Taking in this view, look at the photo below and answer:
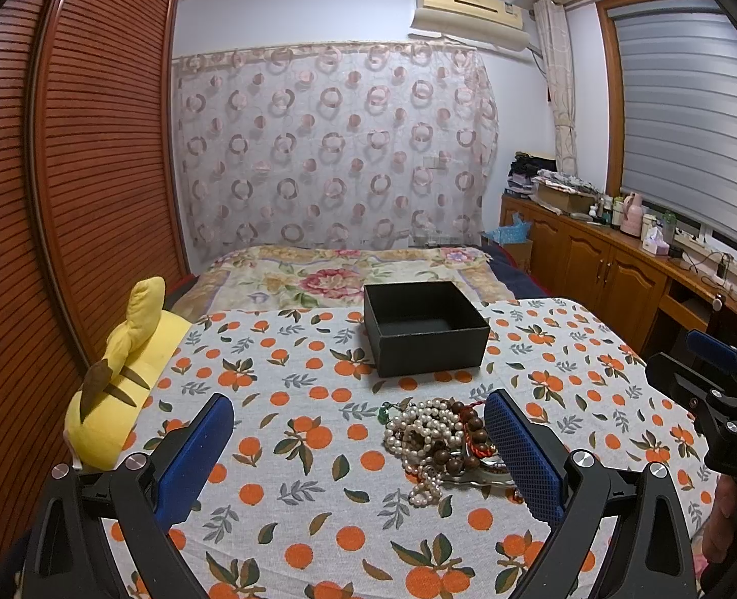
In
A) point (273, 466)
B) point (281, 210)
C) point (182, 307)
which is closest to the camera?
point (273, 466)

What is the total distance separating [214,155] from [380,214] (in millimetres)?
1267

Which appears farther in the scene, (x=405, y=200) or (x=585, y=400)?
(x=405, y=200)

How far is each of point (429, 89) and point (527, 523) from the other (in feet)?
7.671

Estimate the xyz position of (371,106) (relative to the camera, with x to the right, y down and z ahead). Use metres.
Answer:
(0.025, -1.311, 1.837)

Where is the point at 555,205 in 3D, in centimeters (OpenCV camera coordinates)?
(117.2, -59.3, 164.7)

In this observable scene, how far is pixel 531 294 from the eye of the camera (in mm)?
1152

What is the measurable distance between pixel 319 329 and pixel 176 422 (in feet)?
0.752

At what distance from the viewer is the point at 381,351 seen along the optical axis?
325 millimetres

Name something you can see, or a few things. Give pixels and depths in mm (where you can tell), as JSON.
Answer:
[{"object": "yellow plush toy", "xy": [116, 388], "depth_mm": 392}, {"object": "black box", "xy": [424, 327]}, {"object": "orange-print tablecloth", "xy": [310, 469], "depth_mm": 235}]

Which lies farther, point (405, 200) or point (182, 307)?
point (405, 200)

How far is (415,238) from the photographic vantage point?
2.289 m

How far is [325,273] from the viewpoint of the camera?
4.405ft

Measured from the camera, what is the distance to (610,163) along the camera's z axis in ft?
4.752

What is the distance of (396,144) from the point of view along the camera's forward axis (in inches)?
77.77

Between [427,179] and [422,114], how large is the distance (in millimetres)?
483

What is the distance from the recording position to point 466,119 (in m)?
1.907

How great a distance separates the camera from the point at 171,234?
109.8 centimetres
